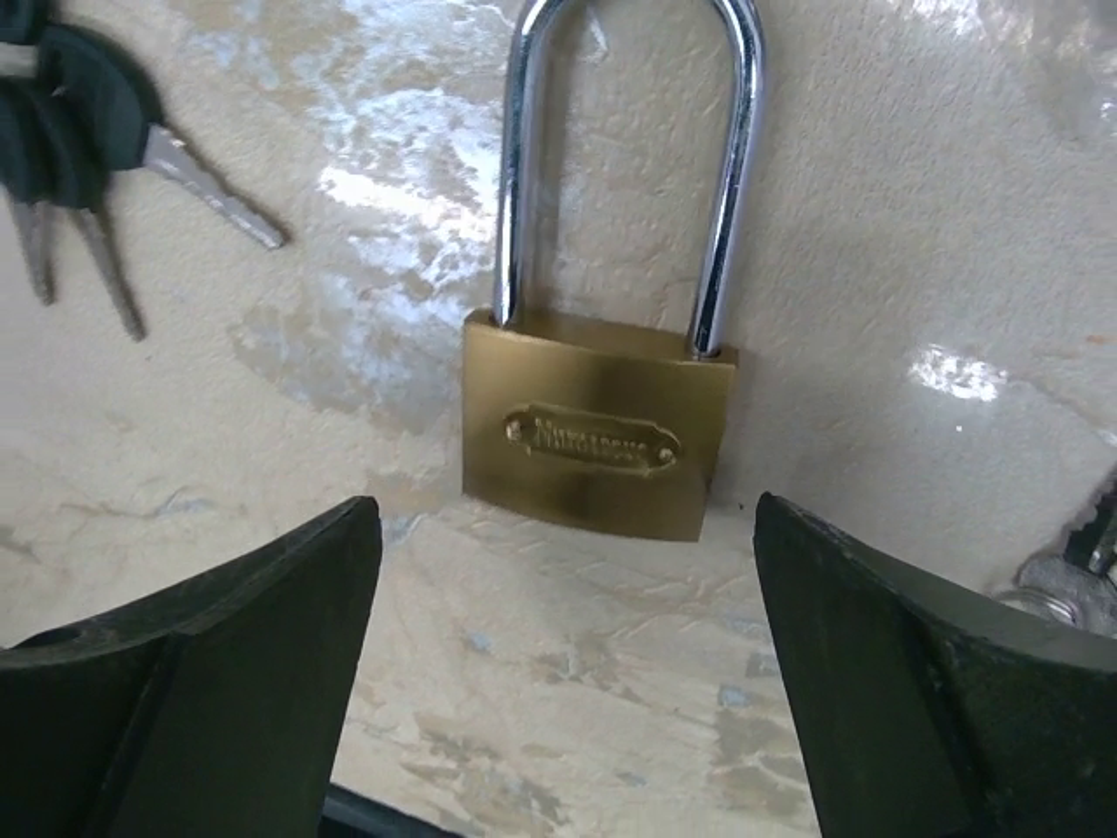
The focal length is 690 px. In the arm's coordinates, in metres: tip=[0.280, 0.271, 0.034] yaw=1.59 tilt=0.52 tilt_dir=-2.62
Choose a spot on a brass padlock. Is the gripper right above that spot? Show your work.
Brass padlock: pixel (590, 418)
Where the gripper would land: (571, 501)
Error right in the image ~ 0.004 m
Error up in the image ~ 0.021 m
Image right, in the arm's axes = (cos(yaw), sin(yaw)) = (cos(1.59), sin(1.59)) = (-0.019, 1.000)
Image up, in the arm's axes = (-sin(yaw), cos(yaw)) = (-1.000, -0.019)
Move = error right * image right + error up * image up = 0.004 * (-0.019, 1.000) + 0.021 * (-1.000, -0.019) = (-0.021, 0.004) m
New position = tip + move = (0.280, 0.271) + (-0.021, 0.004) = (0.259, 0.275) m
Length of the move = sqrt((-0.021)**2 + 0.004**2) = 0.021 m
Lined up (within 0.02 m)? 0.021 >= 0.02, so no
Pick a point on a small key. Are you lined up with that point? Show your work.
Small key: pixel (88, 70)
Where the gripper would land: (571, 501)
Error right in the image ~ -0.107 m
Error up in the image ~ 0.088 m
Image right, in the arm's axes = (cos(yaw), sin(yaw)) = (cos(1.59), sin(1.59)) = (-0.019, 1.000)
Image up, in the arm's axes = (-sin(yaw), cos(yaw)) = (-1.000, -0.019)
Move = error right * image right + error up * image up = -0.107 * (-0.019, 1.000) + 0.088 * (-1.000, -0.019) = (-0.086, -0.109) m
New position = tip + move = (0.280, 0.271) + (-0.086, -0.109) = (0.194, 0.162) m
Length of the move = sqrt((-0.086)**2 + (-0.109)**2) = 0.139 m
Lined up (within 0.02 m)? 0.139 >= 0.02, so no
